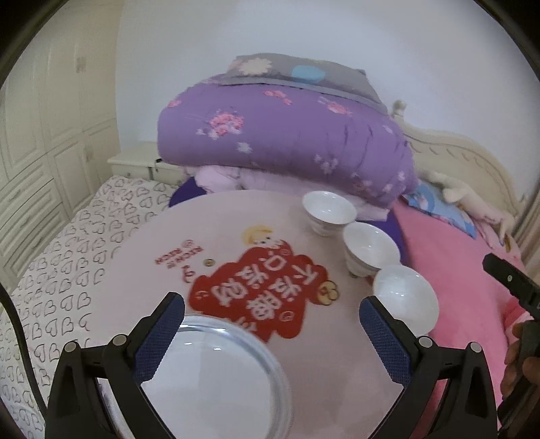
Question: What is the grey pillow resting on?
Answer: The grey pillow is on top of the folded purple floral quilt.

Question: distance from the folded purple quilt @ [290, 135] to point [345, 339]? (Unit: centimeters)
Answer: 55.8 centimetres

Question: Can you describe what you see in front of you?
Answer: I see a bedroom with a low table holding white cups and a large round white dish, with a bed and floral bedding behind it and my black gripper fingers in the foreground.

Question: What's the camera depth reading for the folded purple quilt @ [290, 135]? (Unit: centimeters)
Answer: 59.7 centimetres

